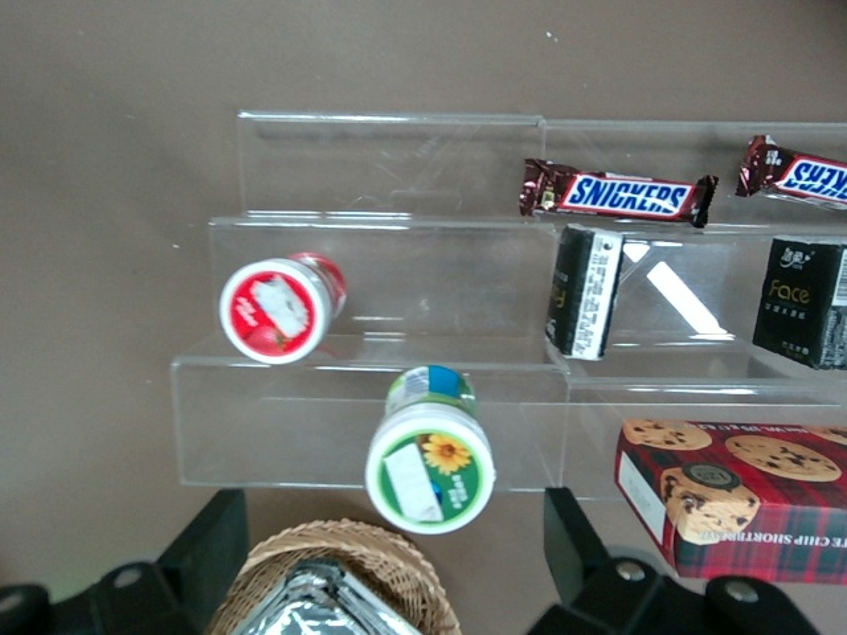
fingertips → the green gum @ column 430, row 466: 6 cm
